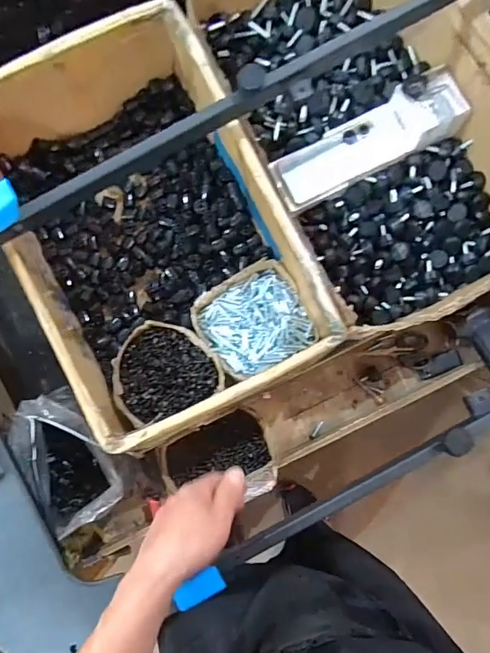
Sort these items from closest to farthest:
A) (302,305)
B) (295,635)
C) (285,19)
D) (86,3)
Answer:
(295,635)
(302,305)
(285,19)
(86,3)

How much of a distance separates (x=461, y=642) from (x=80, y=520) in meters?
1.650

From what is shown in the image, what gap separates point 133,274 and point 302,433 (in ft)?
1.291

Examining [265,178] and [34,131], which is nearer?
[265,178]

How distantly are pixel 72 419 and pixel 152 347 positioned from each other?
165 mm

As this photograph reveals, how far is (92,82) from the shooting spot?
73.7cm

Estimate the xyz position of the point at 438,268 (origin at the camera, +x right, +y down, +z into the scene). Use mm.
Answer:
(301, -82, 755)

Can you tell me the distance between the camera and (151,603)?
353 mm

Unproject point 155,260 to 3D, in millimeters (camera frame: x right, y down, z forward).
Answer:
(-150, -101, 773)

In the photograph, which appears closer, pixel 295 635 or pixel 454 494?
pixel 295 635

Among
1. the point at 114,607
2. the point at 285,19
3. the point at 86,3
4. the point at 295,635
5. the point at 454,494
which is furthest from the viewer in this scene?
the point at 454,494

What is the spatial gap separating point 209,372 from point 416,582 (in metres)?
1.525

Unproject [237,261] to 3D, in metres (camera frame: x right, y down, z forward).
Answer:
(-0.015, -0.096, 0.756)

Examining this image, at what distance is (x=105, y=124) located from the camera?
0.803 meters

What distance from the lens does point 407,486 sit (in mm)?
1705

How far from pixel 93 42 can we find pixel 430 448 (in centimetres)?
69.8

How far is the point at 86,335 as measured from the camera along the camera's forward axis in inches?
28.25

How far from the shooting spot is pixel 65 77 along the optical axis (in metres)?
0.706

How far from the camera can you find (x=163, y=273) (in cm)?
76.9

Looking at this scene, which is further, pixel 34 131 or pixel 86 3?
pixel 86 3

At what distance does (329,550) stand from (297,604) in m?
0.241

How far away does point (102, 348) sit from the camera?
0.710 m

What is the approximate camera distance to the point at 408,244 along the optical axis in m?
0.763
